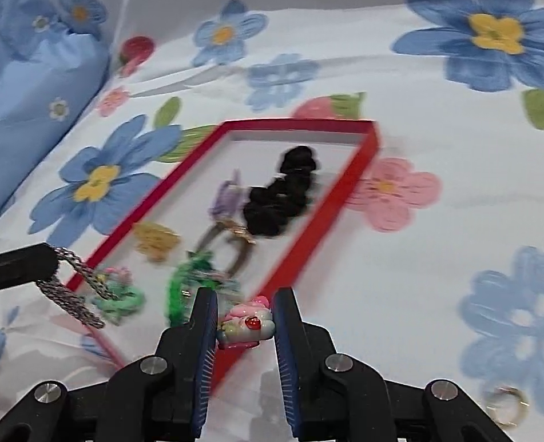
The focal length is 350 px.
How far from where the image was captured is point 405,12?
0.412 metres

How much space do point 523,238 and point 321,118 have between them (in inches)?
8.81

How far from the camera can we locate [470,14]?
14.26 inches

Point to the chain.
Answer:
[63, 294]

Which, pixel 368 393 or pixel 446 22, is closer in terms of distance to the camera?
pixel 368 393

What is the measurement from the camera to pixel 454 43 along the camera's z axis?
1.192 feet

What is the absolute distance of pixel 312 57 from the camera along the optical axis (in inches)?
17.70

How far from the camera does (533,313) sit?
170mm

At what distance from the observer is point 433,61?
1.180 feet

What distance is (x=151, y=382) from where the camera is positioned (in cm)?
7.2

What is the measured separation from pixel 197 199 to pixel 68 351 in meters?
0.209

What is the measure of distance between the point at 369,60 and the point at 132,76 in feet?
1.590

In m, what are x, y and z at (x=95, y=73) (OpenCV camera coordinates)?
(-0.390, -0.331, 0.669)

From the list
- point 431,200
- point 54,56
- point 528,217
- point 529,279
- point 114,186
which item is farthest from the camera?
point 54,56

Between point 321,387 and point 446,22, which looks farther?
point 446,22

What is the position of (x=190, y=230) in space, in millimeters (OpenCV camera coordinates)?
(-82, 10, 348)

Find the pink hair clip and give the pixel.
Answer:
(249, 323)

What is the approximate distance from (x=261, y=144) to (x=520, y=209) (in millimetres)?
284

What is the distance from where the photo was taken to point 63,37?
0.661 meters
